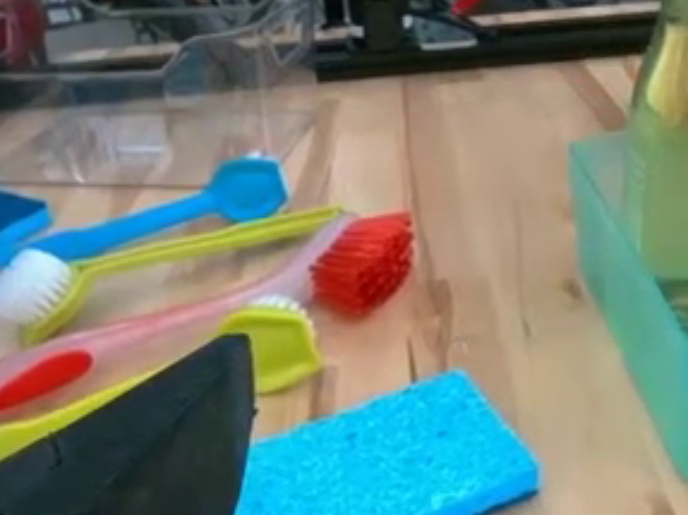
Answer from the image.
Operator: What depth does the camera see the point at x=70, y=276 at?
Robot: Relative to the camera, the point at x=70, y=276 sits at a depth of 40 cm.
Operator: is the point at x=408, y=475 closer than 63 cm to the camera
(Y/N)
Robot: Y
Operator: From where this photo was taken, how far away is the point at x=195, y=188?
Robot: In this image, the depth of the point at x=195, y=188 is roughly 55 cm.
